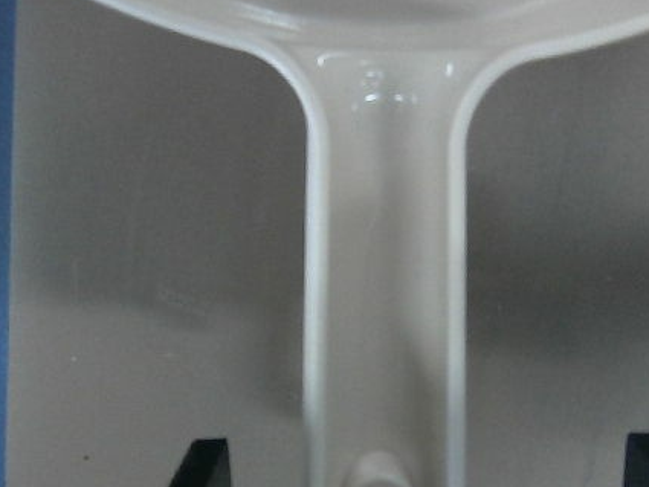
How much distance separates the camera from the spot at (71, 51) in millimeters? 202 mm
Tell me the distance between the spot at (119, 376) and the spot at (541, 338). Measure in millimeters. 129 mm
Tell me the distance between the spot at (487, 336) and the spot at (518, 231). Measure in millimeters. 34 mm
